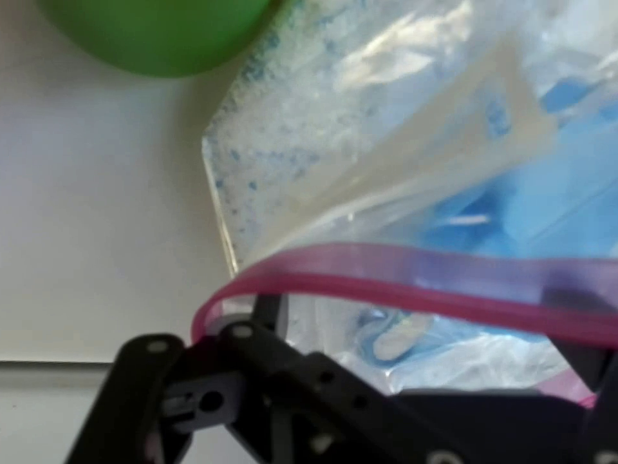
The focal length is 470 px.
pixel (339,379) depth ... 89 millimeters
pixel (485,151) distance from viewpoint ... 179 millimeters
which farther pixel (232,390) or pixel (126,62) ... pixel (126,62)
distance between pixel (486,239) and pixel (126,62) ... 137 millimeters
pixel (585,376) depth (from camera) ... 130 millimeters
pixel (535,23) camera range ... 180 millimeters
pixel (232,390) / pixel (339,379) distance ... 36 millimeters
